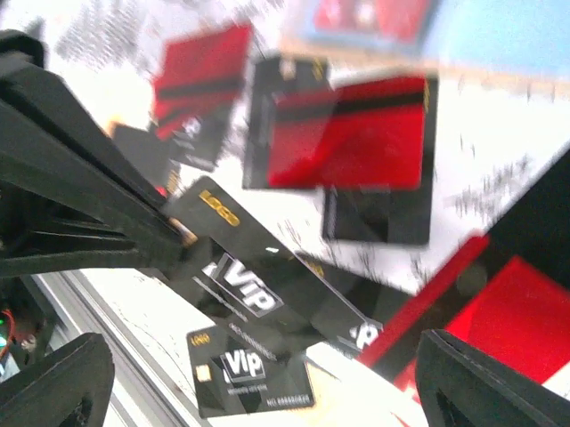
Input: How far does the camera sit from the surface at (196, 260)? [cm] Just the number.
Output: 14.0
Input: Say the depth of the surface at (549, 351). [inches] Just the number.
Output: 5.8
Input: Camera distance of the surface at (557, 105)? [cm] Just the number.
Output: 15.5
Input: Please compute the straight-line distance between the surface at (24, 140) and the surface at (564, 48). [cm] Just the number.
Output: 19.7
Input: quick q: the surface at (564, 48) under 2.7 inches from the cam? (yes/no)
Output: No.
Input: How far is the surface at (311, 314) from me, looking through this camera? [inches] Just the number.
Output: 5.2
